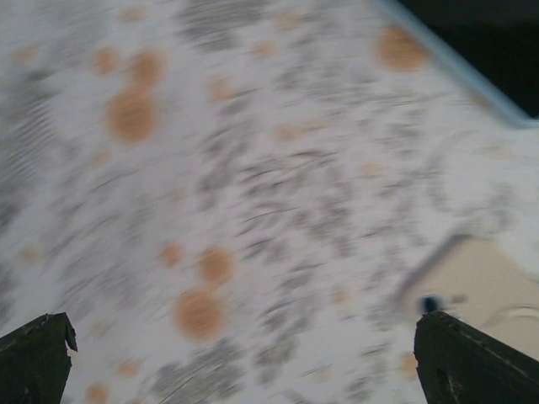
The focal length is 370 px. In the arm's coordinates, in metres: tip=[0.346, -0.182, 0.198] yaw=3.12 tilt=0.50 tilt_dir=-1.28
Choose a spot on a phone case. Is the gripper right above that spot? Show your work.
Phone case: pixel (472, 79)
Where the gripper would land: (283, 253)
Offset right in the image ≈ 0.134 m
Offset up in the image ≈ 0.122 m
Image right, in the arm's axes = (cos(yaw), sin(yaw)) = (cos(3.12), sin(3.12)) = (-1.000, 0.022)
Image up, in the arm's axes = (-sin(yaw), cos(yaw)) = (-0.022, -1.000)
Move = offset right · image right + offset up · image up = 0.134 · (-1.000, 0.022) + 0.122 · (-0.022, -1.000) = (-0.137, -0.119) m
Target = tip + move = (0.346, -0.182) + (-0.137, -0.119) = (0.209, -0.301) m
Distance to move = √((-0.137)² + (-0.119)²) = 0.181 m
Lined up (within 0.02 m)? 0.181 ≥ 0.02, so no
